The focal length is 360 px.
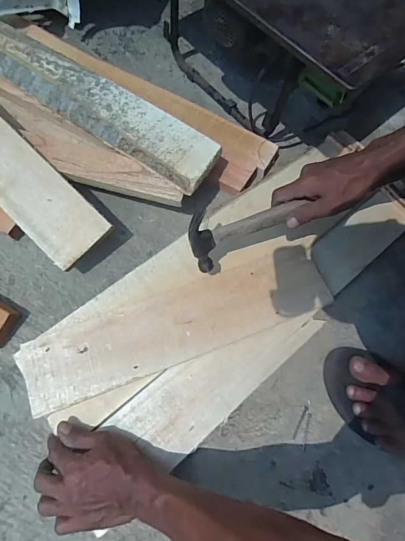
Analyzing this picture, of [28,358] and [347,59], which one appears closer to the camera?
[347,59]

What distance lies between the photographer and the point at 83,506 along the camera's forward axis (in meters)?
0.445

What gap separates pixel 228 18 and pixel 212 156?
207 mm

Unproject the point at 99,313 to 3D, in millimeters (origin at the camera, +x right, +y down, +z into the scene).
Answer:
(-156, 59, 543)

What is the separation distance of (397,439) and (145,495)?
0.331 metres

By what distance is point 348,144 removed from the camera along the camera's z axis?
648mm

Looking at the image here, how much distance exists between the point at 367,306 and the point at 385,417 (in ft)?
0.536

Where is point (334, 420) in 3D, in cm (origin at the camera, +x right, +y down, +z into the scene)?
(18.5, 20.5, 55.0)

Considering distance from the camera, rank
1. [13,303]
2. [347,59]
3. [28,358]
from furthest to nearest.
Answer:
[13,303]
[28,358]
[347,59]

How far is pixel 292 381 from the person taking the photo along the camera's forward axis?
562 millimetres

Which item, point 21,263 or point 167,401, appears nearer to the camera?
point 167,401

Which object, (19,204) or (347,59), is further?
(19,204)

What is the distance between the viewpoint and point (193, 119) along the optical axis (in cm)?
65.1

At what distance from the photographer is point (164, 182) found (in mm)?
555

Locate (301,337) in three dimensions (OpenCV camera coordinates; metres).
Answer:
(0.146, 0.093, 0.560)

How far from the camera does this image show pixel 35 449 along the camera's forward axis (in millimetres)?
513

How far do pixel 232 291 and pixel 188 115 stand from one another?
34.8 cm

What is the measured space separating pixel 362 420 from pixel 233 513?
243 mm

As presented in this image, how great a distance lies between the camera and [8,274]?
577 millimetres

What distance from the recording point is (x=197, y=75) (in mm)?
700

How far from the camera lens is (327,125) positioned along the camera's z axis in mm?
687

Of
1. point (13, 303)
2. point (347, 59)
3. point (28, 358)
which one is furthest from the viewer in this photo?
point (13, 303)

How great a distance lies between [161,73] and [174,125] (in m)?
0.241
